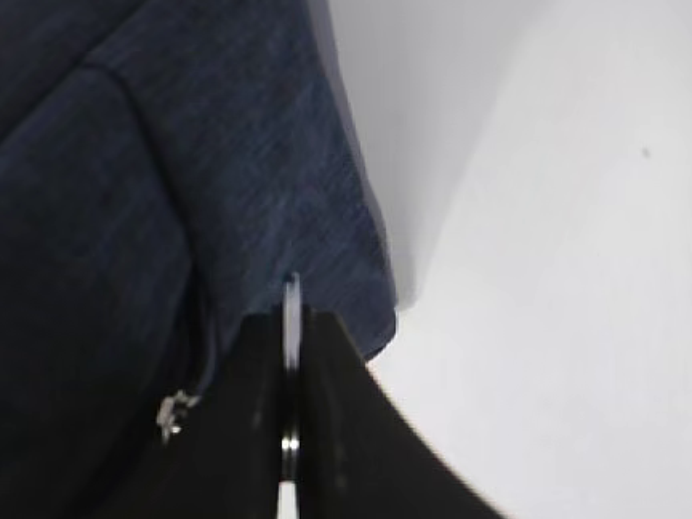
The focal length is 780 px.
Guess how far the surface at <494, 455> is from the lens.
Approximately 28.0 cm.

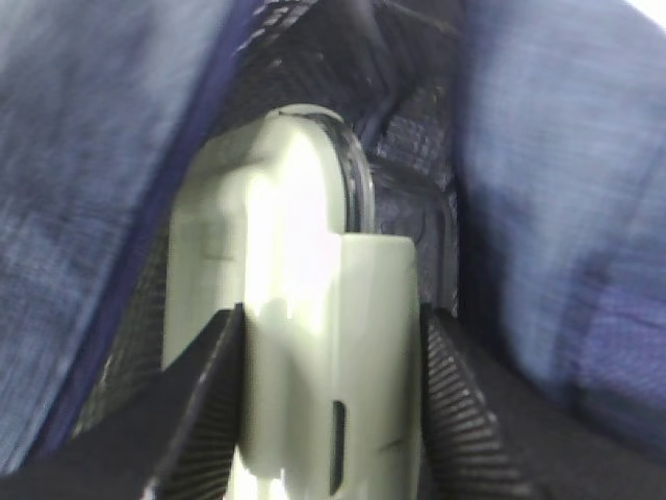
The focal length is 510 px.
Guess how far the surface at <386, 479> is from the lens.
Approximately 10.2 cm.

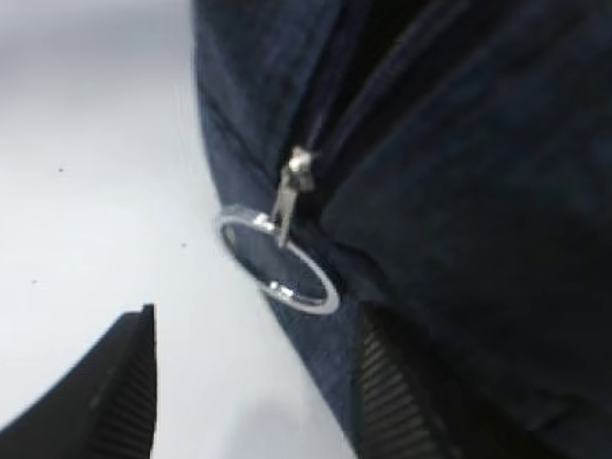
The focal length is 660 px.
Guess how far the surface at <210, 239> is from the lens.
Approximately 21.7 cm.

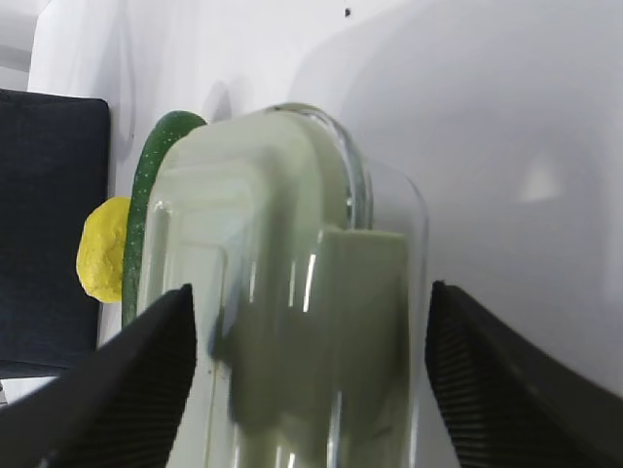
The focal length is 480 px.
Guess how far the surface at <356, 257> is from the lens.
Approximately 10.4 cm.

